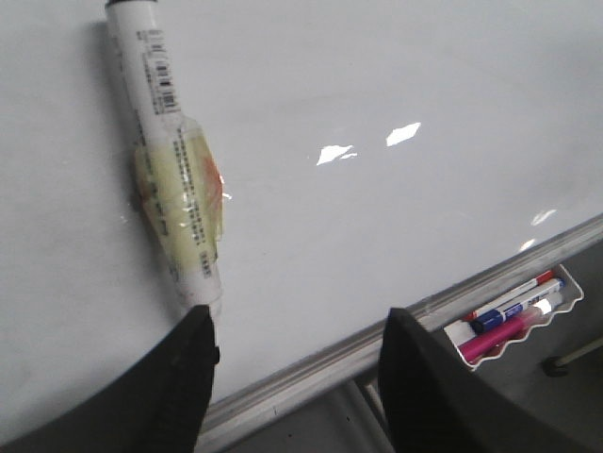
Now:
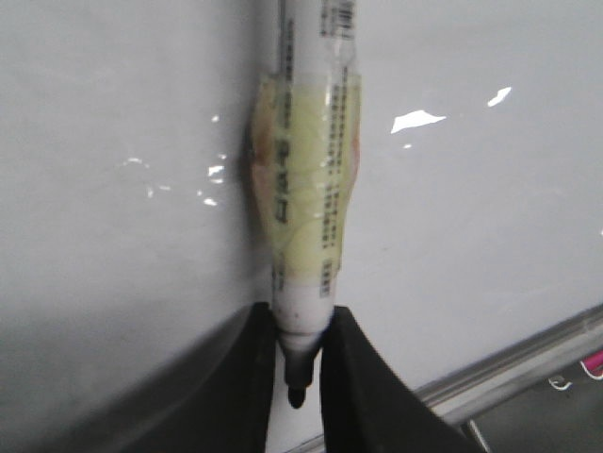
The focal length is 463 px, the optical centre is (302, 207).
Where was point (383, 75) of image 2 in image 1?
[250, 130]
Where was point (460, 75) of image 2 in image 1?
[308, 129]
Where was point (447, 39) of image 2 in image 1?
[295, 104]
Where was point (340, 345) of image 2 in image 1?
on the gripper
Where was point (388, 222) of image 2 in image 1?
[262, 235]
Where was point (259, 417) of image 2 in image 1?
on the gripper
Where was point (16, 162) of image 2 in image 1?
out of view
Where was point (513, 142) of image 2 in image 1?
[353, 174]
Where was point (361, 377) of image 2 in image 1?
on the gripper
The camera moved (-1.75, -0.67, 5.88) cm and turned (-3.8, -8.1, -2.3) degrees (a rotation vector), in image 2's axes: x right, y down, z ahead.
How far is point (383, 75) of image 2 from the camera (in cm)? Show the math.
Match in image 1: (250, 130)
Lens distortion: small
Without the rotation = (250, 130) rotated by (3.8, 8.1, 2.3) degrees = (319, 98)
Parallax in x = 319 − 383 = -64 px
Pixels from centre = 319 − 302 = 17 px
Depth = (focal length × move right − pixels from centre × move ahead) / parallax = (463 × (-1.75) − 17 × 5.88) / (-64) = (-810.25 − 99.96) / (-64) = -910.21 / (-64) = 14.2 cm
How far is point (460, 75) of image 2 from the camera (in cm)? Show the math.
Match in image 1: (308, 129)
Lens distortion: small
Without the rotation = (308, 129) rotated by (3.8, 8.1, 2.3) degrees = (378, 97)
Parallax in x = 378 − 460 = -82 px
Pixels from centre = 378 − 302 = 76 px
Depth = (focal length × move right − pixels from centre × move ahead) / parallax = (463 × (-1.75) − 76 × 5.88) / (-82) = (-810.25 − 446.88) / (-82) = -1257.13 / (-82) = 15.3 cm
